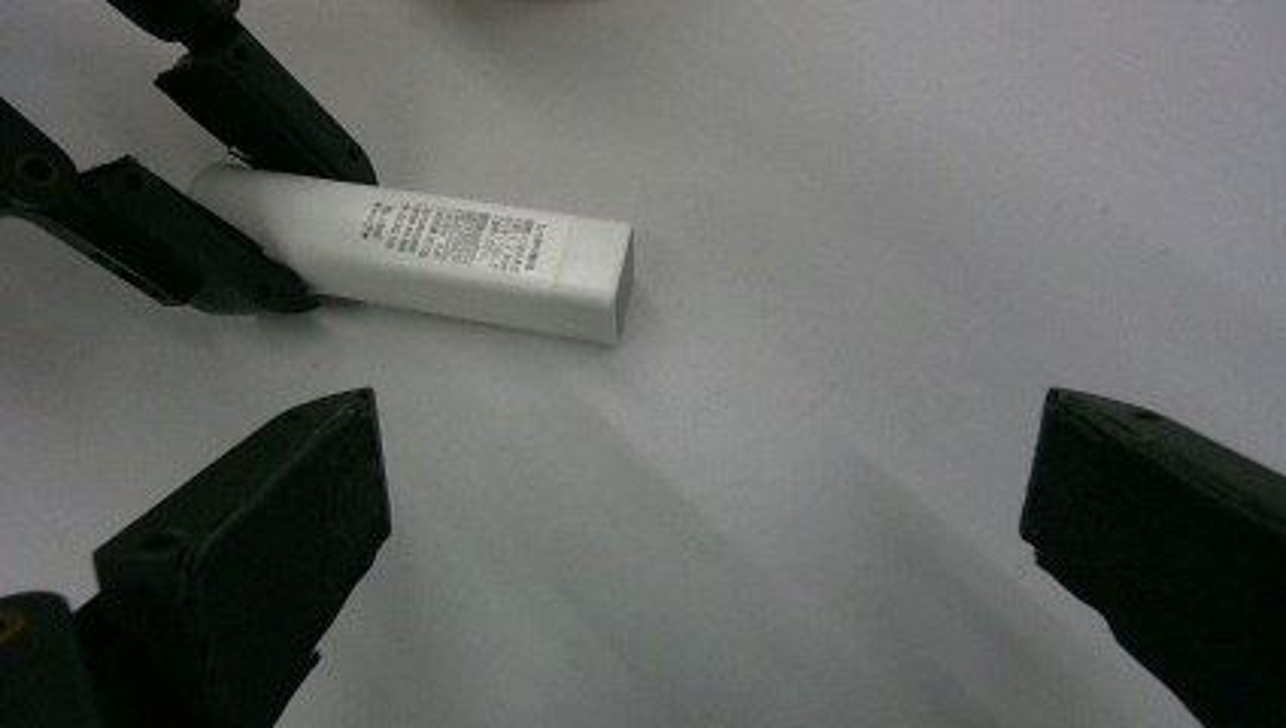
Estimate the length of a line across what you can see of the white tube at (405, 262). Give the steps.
Actual span ≈ 2.2 cm
Opposite edges: (398, 304), (417, 196)
Span in the image = √((417 - 398)² + (304 - 196)²) = 110 px
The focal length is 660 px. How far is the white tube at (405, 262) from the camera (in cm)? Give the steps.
Depth = focal length × actual span / span in the image = 660 × 2.2 / 110 = 13.2 cm
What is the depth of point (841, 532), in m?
0.120
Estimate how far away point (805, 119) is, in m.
0.164
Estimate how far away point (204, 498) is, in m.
0.060
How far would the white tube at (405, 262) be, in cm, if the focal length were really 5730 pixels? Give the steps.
Depth = focal length × actual span / span in the image = 5730 × 2.2 / 110 = 114.6 cm
